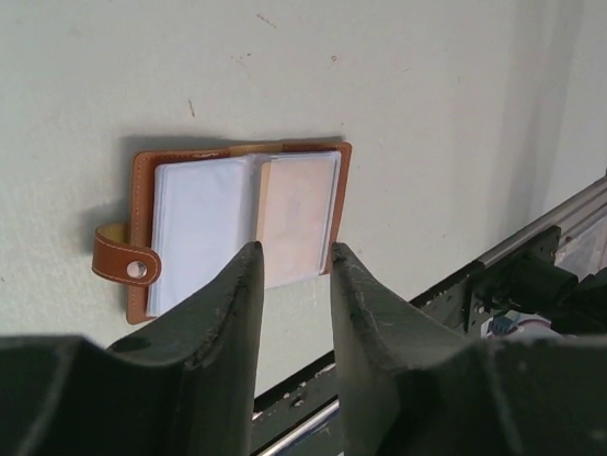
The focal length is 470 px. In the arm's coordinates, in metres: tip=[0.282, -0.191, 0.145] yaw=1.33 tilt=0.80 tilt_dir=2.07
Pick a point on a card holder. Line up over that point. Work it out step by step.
Card holder: pixel (125, 261)
Going straight down, the gripper lands at: (146, 158)
Offset right in the picture ≈ -0.023 m
Offset up in the picture ≈ -0.047 m
Picture right, in the arm's axes = (cos(yaw), sin(yaw)) = (cos(1.33), sin(1.33)) = (0.238, 0.971)
Picture up, in the arm's axes = (-sin(yaw), cos(yaw)) = (-0.971, 0.238)
Move = offset right × picture right + offset up × picture up = -0.023 × (0.238, 0.971) + (-0.047) × (-0.971, 0.238) = (0.040, -0.034) m
Target = tip + move = (0.282, -0.191) + (0.040, -0.034) = (0.322, -0.225) m
Length of the move = √(0.040² + (-0.034)²) = 0.052 m
Already lined up (within 0.02 m)? 0.052 ≥ 0.02, so no
